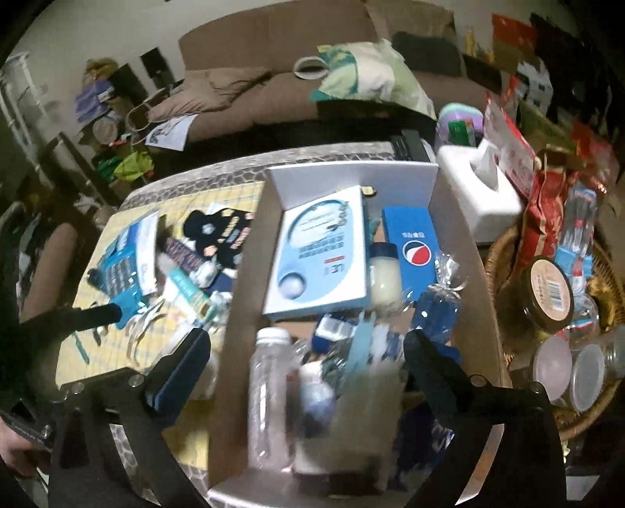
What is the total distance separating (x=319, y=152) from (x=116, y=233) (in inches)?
23.20

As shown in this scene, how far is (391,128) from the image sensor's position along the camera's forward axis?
85.6cm

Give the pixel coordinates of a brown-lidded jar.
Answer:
[550, 293]

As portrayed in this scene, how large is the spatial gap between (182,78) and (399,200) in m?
1.762

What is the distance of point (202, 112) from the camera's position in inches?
34.47

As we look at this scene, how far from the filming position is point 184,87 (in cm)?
94.2

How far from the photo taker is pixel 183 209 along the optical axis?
0.494 m

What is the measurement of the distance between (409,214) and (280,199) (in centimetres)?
20.7

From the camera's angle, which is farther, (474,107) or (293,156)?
(474,107)

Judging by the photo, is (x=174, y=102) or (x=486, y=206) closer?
(x=486, y=206)

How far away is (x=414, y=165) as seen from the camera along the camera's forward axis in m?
0.299

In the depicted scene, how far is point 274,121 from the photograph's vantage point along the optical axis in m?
0.882

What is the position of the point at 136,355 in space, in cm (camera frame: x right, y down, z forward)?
(-29.6, 16.6, 31.7)

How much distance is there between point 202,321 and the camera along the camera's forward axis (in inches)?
12.60

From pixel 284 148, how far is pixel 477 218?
0.905 m

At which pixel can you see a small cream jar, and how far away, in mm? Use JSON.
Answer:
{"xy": [384, 269], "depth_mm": 266}

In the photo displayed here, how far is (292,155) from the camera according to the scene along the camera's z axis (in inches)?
21.38

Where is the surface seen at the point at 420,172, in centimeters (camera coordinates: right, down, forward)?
(16.5, -12.7, 30.6)

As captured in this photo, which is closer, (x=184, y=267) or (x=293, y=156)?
(x=184, y=267)
